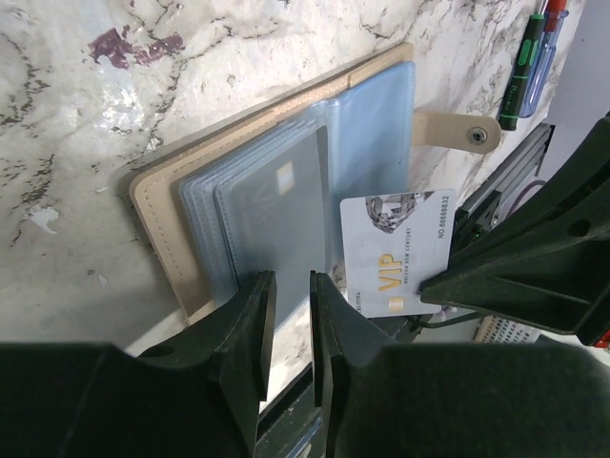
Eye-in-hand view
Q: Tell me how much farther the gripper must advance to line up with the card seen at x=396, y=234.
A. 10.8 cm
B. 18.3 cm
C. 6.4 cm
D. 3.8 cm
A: D
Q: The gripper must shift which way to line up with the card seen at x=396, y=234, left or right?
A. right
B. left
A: A
